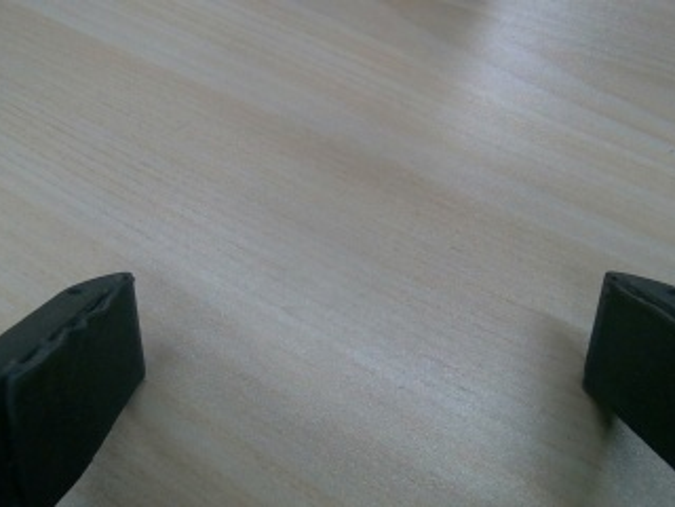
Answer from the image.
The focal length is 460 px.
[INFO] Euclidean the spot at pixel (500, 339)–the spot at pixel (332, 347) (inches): 1.5
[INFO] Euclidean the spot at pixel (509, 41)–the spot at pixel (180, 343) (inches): 5.3
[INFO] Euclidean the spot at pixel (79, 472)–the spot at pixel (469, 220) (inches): 3.9
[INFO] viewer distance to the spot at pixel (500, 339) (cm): 10.6
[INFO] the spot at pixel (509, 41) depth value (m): 0.148
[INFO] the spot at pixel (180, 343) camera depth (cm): 10.3
